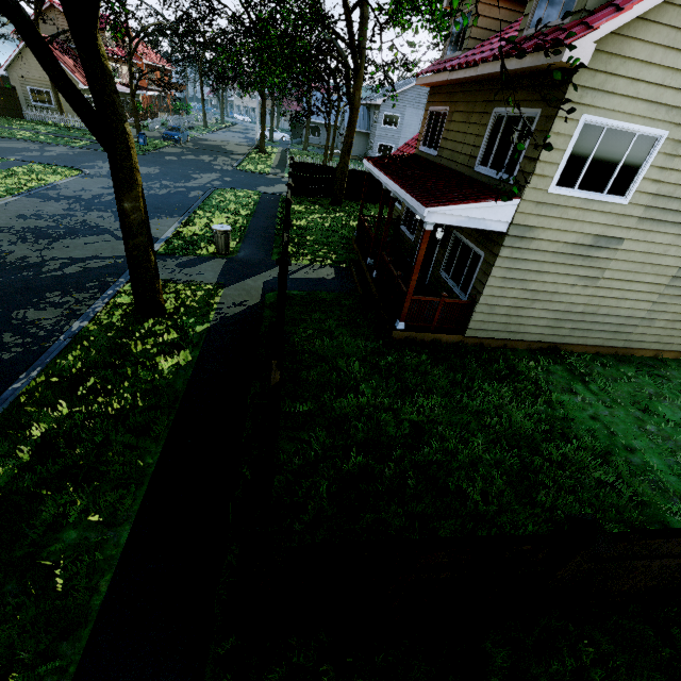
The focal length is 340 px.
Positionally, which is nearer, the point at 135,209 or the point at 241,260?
the point at 135,209

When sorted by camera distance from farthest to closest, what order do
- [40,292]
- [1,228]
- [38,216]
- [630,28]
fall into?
[38,216] > [1,228] > [40,292] > [630,28]

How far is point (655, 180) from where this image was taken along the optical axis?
7.34 m

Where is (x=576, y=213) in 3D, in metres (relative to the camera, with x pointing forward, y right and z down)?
(7.56, 5.23, -2.82)

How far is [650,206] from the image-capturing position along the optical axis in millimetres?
7668

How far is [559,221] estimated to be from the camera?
25.0ft

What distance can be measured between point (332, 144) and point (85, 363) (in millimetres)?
33596

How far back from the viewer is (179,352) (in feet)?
25.0

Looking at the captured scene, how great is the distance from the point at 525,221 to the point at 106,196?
18.5m

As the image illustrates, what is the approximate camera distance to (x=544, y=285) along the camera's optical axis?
854cm

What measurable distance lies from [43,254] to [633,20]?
15357mm

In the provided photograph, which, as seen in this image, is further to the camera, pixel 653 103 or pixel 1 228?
pixel 1 228

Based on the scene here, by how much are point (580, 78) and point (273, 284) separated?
28.4 ft

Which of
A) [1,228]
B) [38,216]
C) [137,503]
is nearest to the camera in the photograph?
[137,503]

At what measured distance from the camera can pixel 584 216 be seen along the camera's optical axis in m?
7.62

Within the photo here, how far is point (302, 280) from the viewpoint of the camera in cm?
1155

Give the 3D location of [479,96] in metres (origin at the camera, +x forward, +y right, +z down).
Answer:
(9.15, 3.73, -6.56)

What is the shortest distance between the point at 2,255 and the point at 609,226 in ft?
54.2

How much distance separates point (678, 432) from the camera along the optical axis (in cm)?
760

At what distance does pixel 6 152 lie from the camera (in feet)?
68.5

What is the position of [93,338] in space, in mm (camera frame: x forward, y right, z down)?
(7723, -5611, -36)

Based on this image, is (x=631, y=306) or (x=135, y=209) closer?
(x=135, y=209)

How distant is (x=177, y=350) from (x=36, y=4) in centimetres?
3902
